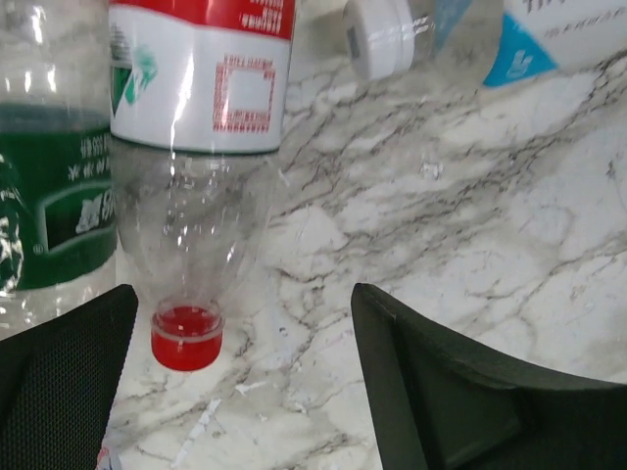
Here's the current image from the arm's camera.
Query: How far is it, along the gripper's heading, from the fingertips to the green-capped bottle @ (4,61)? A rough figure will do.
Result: 9 centimetres.
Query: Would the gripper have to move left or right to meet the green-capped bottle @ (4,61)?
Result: Left.
